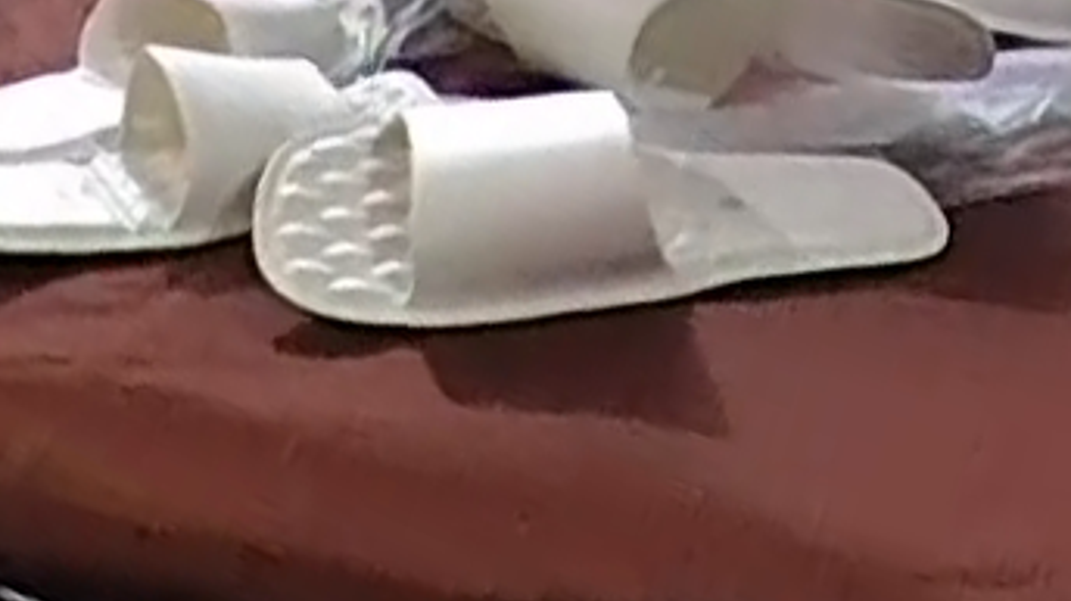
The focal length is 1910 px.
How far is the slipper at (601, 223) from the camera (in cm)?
76.6
